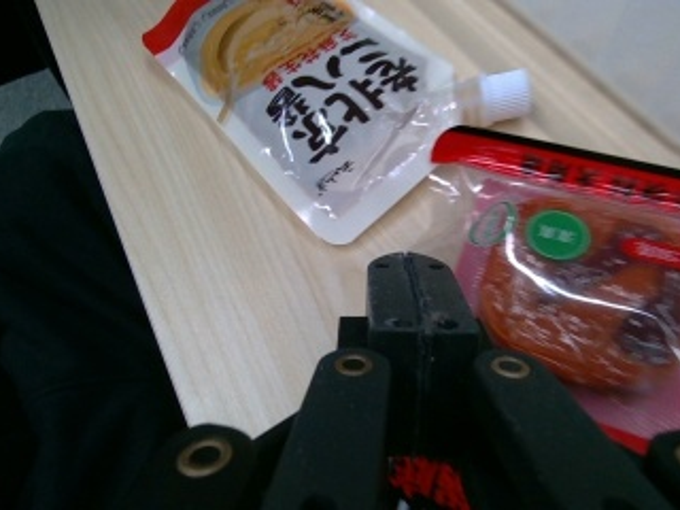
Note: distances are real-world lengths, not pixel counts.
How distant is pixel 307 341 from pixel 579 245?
8.8cm

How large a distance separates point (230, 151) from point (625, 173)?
0.150 meters

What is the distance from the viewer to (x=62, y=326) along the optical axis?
0.242m

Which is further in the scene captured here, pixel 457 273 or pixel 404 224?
pixel 404 224

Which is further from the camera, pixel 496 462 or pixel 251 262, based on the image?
pixel 251 262

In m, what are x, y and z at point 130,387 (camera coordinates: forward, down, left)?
(0.228, 0.065, 0.101)

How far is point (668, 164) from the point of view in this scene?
6.26 inches

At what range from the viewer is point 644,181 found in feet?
0.466

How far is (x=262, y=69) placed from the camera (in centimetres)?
19.4

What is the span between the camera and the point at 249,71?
196 millimetres

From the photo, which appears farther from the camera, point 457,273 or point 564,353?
point 457,273

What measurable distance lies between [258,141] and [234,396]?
99 mm

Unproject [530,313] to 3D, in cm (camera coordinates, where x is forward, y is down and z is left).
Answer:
(12.4, 1.6, -5.2)

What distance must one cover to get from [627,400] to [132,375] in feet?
0.699

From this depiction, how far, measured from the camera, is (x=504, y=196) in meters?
0.151

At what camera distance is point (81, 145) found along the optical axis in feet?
0.963

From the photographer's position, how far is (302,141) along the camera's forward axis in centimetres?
18.1

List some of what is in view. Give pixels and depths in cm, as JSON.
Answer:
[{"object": "dark sleeve", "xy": [18, 319], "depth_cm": 24.1}]
